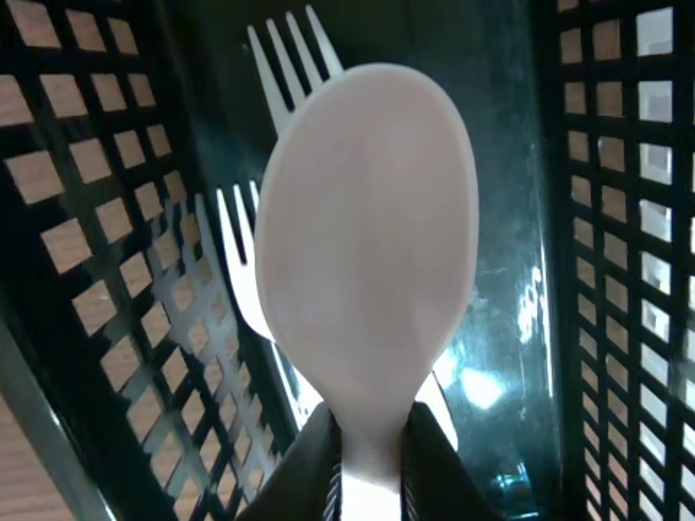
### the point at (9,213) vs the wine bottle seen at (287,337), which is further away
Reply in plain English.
The camera can't see the wine bottle from here.

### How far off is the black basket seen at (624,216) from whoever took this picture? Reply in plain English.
From the viewpoint of this photo, the black basket seen at (624,216) is 10.8 centimeters away.

